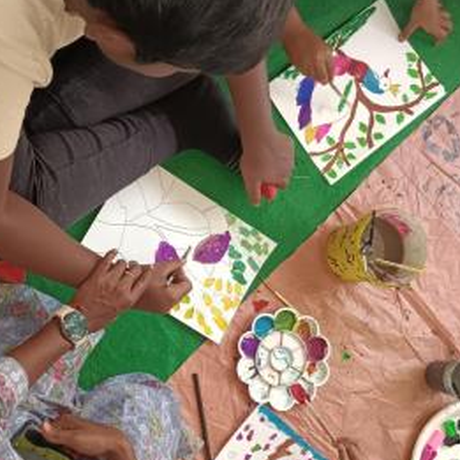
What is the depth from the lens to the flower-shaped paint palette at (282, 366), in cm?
126.8
